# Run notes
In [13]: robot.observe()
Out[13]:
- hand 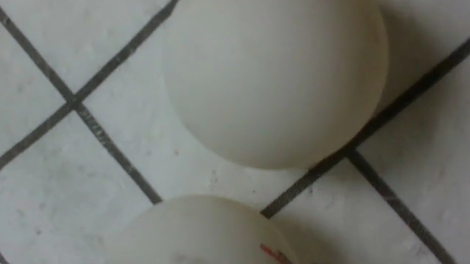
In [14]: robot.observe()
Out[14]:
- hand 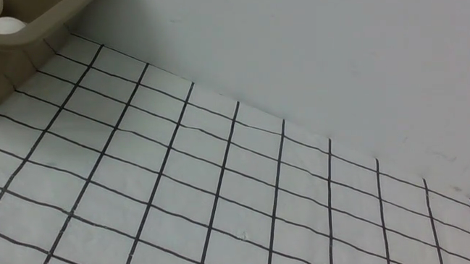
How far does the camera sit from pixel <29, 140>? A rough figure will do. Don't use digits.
forty-nine centimetres

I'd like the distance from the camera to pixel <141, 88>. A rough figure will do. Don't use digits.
sixty centimetres

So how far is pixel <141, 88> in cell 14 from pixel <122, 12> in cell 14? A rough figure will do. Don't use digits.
eight centimetres

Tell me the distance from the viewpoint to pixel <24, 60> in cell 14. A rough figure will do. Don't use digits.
fifty centimetres

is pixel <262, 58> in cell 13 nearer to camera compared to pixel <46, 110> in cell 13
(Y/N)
Y

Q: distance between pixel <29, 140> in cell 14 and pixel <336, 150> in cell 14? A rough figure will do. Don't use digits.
twenty-nine centimetres

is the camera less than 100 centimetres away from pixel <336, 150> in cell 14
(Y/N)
Y

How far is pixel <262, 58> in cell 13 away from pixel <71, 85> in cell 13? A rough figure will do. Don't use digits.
six centimetres

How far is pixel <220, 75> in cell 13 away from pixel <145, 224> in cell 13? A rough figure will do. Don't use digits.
three centimetres

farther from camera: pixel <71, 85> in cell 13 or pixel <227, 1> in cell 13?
pixel <71, 85> in cell 13

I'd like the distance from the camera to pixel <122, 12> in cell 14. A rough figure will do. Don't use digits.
sixty-three centimetres

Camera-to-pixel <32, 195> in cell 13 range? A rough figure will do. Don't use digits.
fifteen centimetres

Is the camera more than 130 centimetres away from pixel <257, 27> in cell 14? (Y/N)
N

